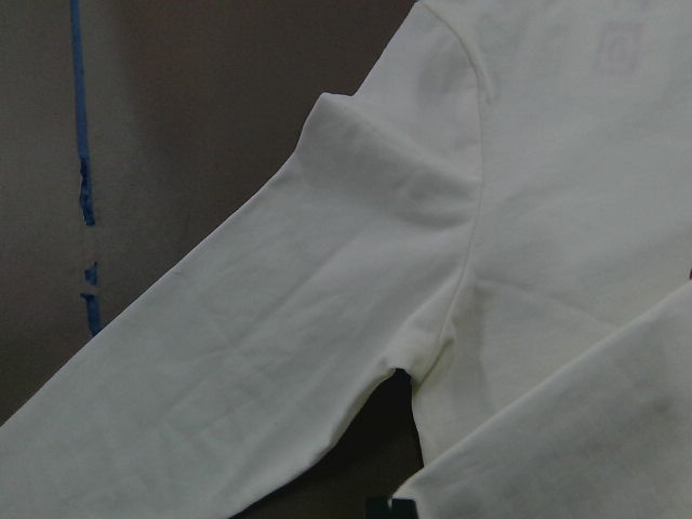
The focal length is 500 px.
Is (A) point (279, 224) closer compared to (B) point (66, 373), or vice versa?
(A) point (279, 224)

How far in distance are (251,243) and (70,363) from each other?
0.146 meters

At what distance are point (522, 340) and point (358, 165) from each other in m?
0.129

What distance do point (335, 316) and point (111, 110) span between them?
23.3 cm

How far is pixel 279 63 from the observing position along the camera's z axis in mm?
320

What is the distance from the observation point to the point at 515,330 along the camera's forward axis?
236 millimetres

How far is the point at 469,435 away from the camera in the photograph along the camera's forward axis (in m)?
0.212

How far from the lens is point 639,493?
20.6cm

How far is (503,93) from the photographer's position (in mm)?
265

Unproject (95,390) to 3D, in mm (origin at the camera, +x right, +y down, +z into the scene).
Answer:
(-157, 83, 311)

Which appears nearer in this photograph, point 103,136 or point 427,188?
point 427,188

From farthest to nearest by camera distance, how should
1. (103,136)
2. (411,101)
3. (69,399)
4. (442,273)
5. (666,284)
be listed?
1. (103,136)
2. (69,399)
3. (411,101)
4. (442,273)
5. (666,284)

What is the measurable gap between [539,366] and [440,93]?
153 millimetres

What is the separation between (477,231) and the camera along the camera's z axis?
0.253 metres

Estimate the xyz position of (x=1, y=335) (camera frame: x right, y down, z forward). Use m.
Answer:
(-0.243, 0.055, 0.350)

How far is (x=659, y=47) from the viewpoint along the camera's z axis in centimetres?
24.3

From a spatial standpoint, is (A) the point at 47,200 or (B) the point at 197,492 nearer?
(B) the point at 197,492

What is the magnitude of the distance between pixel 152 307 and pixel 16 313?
11.7 centimetres

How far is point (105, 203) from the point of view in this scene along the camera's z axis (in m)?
0.344

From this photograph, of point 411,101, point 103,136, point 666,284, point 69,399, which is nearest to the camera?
point 666,284

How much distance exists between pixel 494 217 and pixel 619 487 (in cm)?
13.0

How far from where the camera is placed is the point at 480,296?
9.67 inches

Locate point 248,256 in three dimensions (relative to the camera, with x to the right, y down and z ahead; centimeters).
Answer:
(-5.9, -0.1, 29.6)
